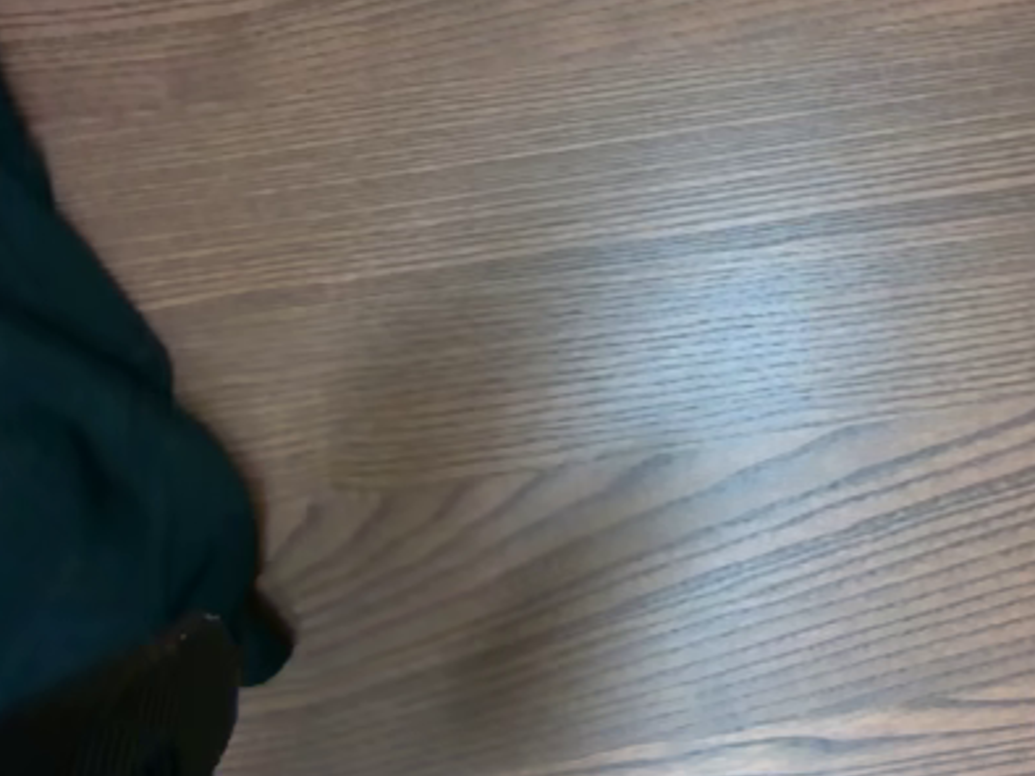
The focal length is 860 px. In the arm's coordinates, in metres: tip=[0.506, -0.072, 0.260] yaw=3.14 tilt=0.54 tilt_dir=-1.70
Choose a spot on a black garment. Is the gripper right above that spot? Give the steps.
Black garment: at (27, 509)
Where the gripper would land: (593, 496)
Offset right in the image ≈ -0.211 m
Offset up in the image ≈ -0.004 m
Image right, in the arm's axes = (cos(yaw), sin(yaw)) = (cos(3.14), sin(3.14)) = (-1.000, 0.002)
Image up, in the arm's axes = (-sin(yaw), cos(yaw)) = (-0.002, -1.000)
Move = offset right × image right + offset up × image up = -0.211 × (-1.000, 0.002) + (-0.004) × (-0.002, -1.000) = (0.211, 0.004) m
Target = tip + move = (0.506, -0.072) + (0.211, 0.004) = (0.717, -0.068) m
Distance to move = √(0.211² + 0.004²) = 0.211 m
Lined up (within 0.02 m)? 0.211 ≥ 0.02, so no
